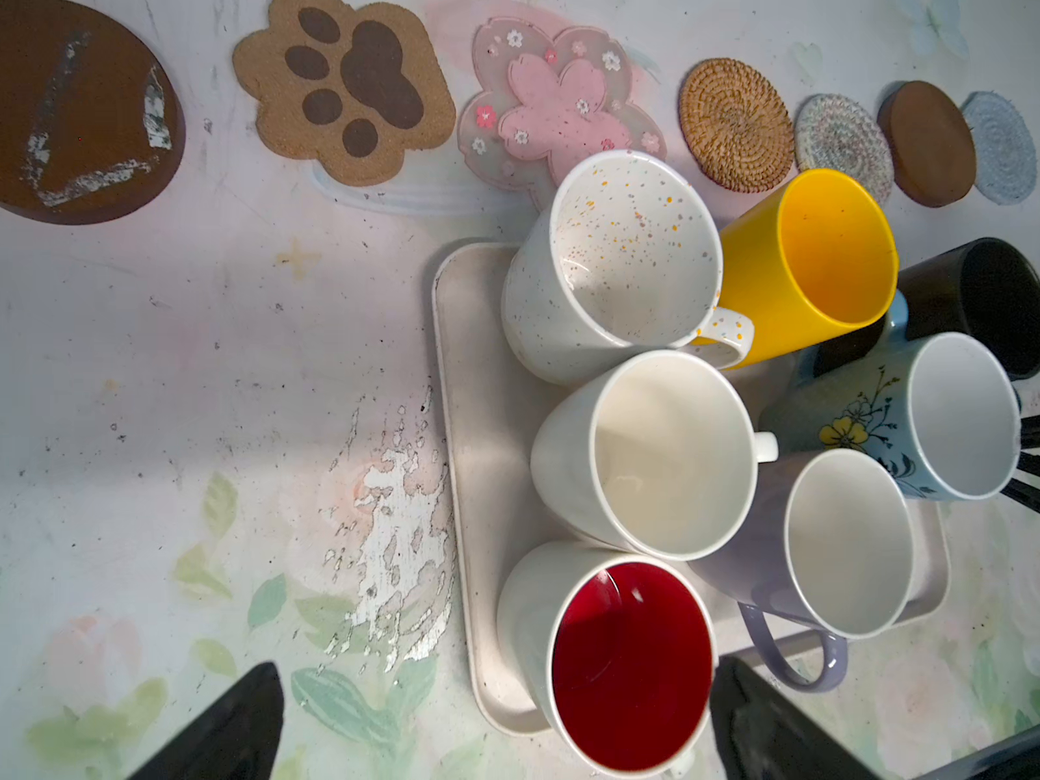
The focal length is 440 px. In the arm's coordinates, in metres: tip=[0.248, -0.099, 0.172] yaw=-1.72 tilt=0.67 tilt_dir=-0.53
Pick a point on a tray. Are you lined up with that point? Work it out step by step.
Tray: pixel (495, 402)
Spot straight below the gripper: (418, 552)
Gap right in the image ≈ 0.044 m
Gap up in the image ≈ 0.082 m
Image right, in the arm's axes = (cos(yaw), sin(yaw)) = (cos(-1.72), sin(-1.72)) = (-0.149, -0.989)
Image up, in the arm's axes = (-sin(yaw), cos(yaw)) = (0.989, -0.149)
Move = gap right × image right + gap up × image up = 0.044 × (-0.149, -0.989) + 0.082 × (0.989, -0.149) = (0.075, -0.056) m
New position = tip + move = (0.248, -0.099) + (0.075, -0.056) = (0.323, -0.155) m
Length of the move = √(0.075² + (-0.056)²) = 0.094 m
Lined up (within 0.02 m)? 0.094 ≥ 0.02, so no
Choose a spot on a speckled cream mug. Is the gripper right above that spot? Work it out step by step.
Speckled cream mug: pixel (617, 266)
Spot straight below the gripper: (418, 552)
Gap right in the image ≈ 0.114 m
Gap up in the image ≈ 0.159 m
Image right, in the arm's axes = (cos(yaw), sin(yaw)) = (cos(-1.72), sin(-1.72)) = (-0.149, -0.989)
Image up, in the arm's axes = (-sin(yaw), cos(yaw)) = (0.989, -0.149)
Move = gap right × image right + gap up × image up = 0.114 × (-0.149, -0.989) + 0.159 × (0.989, -0.149) = (0.140, -0.136) m
New position = tip + move = (0.248, -0.099) + (0.140, -0.136) = (0.388, -0.235) m
Length of the move = √(0.140² + (-0.136)²) = 0.195 m
Lined up (within 0.02 m)? 0.195 ≥ 0.02, so no
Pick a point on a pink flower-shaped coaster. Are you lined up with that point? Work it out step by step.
Pink flower-shaped coaster: pixel (552, 112)
Spot straight below the gripper: (418, 552)
Gap right in the image ≈ 0.085 m
Gap up in the image ≈ 0.274 m
Image right, in the arm's axes = (cos(yaw), sin(yaw)) = (cos(-1.72), sin(-1.72)) = (-0.149, -0.989)
Image up, in the arm's axes = (-sin(yaw), cos(yaw)) = (0.989, -0.149)
Move = gap right × image right + gap up × image up = 0.085 × (-0.149, -0.989) + 0.274 × (0.989, -0.149) = (0.258, -0.125) m
New position = tip + move = (0.248, -0.099) + (0.258, -0.125) = (0.506, -0.224) m
Length of the move = √(0.258² + (-0.125)²) = 0.287 m
Lined up (within 0.02 m)? 0.287 ≥ 0.02, so no
